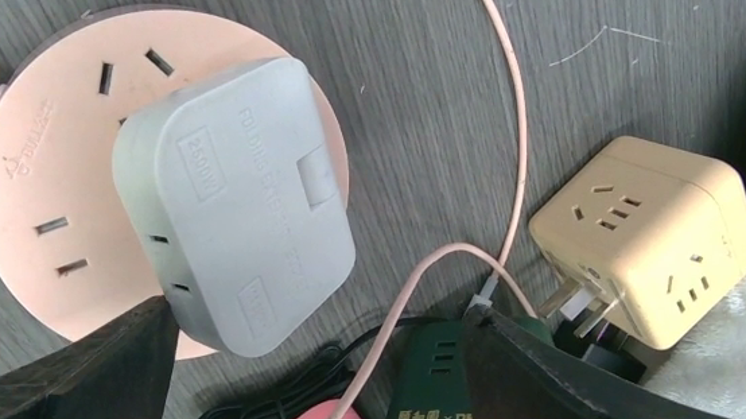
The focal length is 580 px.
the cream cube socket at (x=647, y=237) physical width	6.4 centimetres
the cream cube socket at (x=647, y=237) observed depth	20.3 centimetres
